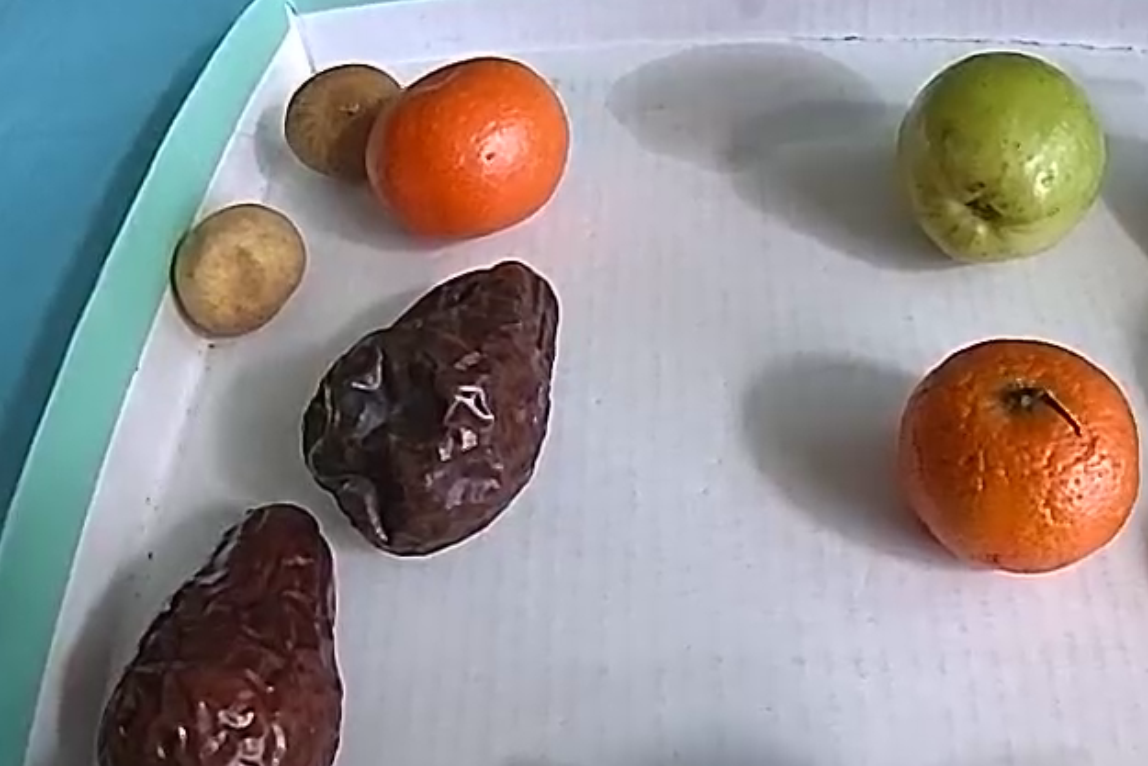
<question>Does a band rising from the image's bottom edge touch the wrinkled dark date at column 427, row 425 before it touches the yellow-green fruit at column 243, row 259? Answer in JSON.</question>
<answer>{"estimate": "yes"}</answer>
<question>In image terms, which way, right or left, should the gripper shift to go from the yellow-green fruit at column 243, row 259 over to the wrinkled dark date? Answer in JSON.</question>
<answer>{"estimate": "right"}</answer>
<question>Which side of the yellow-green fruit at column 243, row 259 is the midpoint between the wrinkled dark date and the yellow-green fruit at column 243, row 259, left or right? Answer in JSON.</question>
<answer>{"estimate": "right"}</answer>
